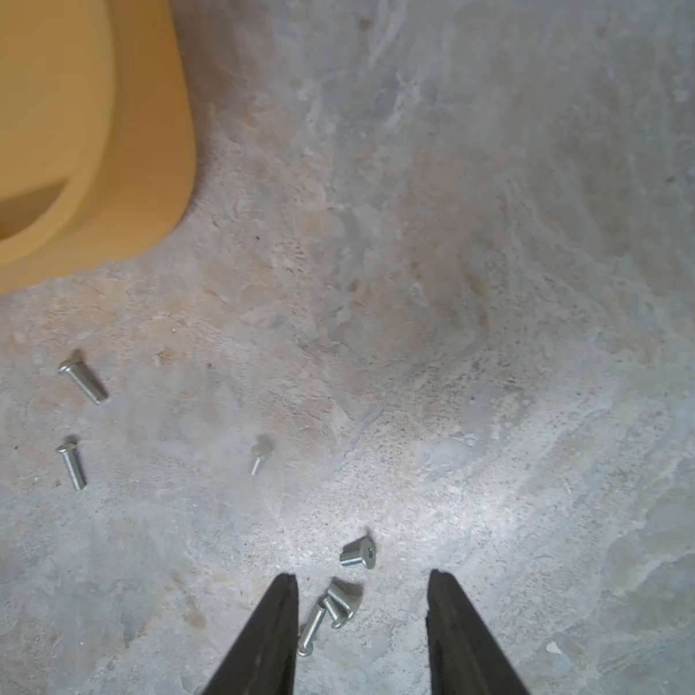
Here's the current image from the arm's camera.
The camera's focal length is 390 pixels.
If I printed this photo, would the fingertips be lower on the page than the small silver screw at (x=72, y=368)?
Yes

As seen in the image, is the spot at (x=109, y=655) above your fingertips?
No

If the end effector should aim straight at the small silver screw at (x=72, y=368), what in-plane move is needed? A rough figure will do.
Left: 14 cm, up: 1 cm

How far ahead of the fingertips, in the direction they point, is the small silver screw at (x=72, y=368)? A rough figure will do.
10 cm

